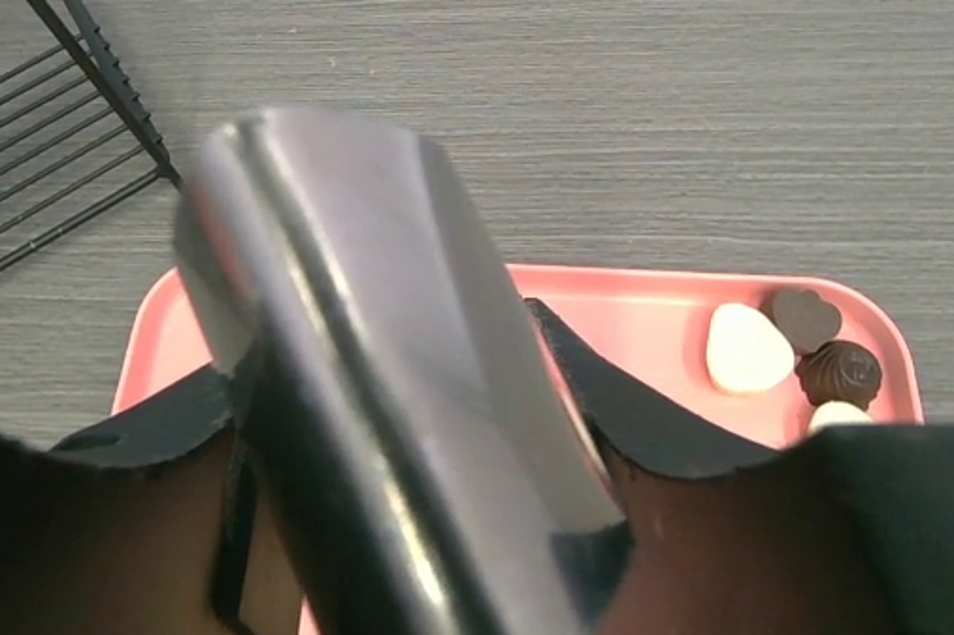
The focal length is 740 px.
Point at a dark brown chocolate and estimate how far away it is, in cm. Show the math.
Pixel: (839, 372)
Edges: (837, 400), (841, 341)
Size in the image = √((841 - 837)² + (400 - 341)²) = 59 px
Actual size ≈ 2.2 cm
Depth = focal length · actual size / size in the image = 740 · 2.2 / 59 = 27.6 cm
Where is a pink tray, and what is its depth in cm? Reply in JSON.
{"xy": [643, 319], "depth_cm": 29.9}
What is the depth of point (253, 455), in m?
0.080
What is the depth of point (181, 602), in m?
0.062
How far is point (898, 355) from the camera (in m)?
0.277
